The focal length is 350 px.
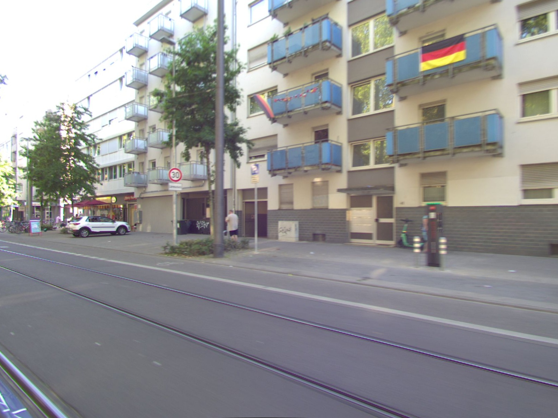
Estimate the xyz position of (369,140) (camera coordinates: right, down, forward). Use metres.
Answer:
(4.18, -3.07, 16.28)

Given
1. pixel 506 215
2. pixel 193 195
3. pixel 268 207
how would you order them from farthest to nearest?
pixel 193 195 → pixel 268 207 → pixel 506 215

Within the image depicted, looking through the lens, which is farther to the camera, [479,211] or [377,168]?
[377,168]

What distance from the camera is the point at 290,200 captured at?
18901 millimetres

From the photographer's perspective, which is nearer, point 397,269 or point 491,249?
point 397,269

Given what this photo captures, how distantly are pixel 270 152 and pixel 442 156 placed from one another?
8189mm

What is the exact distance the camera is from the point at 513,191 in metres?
12.4

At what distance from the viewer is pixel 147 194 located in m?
28.4

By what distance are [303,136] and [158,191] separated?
14213mm

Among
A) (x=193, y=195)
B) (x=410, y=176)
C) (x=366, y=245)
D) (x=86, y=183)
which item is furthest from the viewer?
(x=86, y=183)

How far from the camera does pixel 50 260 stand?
11.8 meters

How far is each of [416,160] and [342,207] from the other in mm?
4044

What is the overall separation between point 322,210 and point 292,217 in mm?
1937

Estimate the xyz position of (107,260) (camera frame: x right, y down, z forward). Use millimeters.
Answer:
(-6211, 1796, 12401)

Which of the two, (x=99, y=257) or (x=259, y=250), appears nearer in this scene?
(x=99, y=257)

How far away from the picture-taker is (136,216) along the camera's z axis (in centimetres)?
2934

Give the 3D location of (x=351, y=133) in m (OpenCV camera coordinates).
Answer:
(3.42, -3.48, 16.62)

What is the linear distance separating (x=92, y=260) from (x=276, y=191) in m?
10.1

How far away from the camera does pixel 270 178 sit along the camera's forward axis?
19699 millimetres

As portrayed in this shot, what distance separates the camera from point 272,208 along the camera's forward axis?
19610 mm

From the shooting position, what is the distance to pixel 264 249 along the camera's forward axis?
15218 millimetres

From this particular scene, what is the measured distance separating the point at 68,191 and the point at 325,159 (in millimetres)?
22079

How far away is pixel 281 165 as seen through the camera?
687 inches
